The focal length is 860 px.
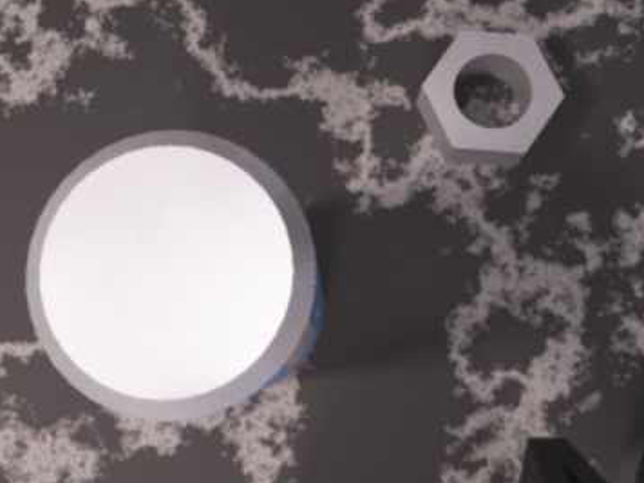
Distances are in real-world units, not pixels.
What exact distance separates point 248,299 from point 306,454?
0.141 meters

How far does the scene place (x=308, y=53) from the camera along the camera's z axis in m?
0.295

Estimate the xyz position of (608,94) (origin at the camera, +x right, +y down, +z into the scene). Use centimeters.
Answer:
(9.6, -4.9, 29.1)

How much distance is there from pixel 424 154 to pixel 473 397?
0.081 meters

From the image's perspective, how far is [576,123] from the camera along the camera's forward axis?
0.953ft

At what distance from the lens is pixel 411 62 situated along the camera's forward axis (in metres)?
0.294

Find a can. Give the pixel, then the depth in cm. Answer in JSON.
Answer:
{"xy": [174, 277], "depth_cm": 15.1}

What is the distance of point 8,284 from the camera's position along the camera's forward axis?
0.286 meters

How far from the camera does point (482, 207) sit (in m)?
0.287

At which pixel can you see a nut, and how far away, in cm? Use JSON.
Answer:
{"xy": [505, 66], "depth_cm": 28.0}

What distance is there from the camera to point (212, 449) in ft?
0.913

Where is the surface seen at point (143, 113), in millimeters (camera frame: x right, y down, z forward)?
(-61, -44, 293)

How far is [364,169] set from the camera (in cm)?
28.9

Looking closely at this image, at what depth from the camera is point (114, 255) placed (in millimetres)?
151
